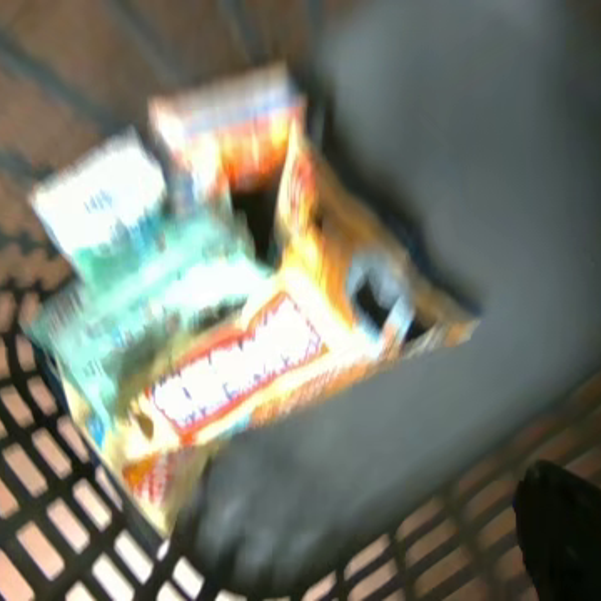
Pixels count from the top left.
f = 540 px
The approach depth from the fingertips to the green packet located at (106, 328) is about 0.18 m.
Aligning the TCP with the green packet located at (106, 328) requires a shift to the left.
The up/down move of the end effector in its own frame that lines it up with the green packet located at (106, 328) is 0.07 m down.
